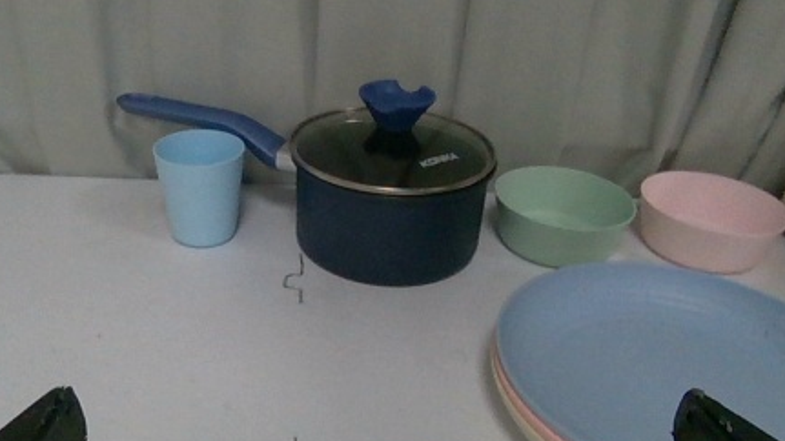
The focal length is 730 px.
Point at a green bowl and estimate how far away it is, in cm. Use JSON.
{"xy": [574, 232], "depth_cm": 58.9}
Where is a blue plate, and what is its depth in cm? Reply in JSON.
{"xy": [607, 341], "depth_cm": 51.4}
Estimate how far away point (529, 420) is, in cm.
41.7
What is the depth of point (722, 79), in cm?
64.2
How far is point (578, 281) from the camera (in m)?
0.536
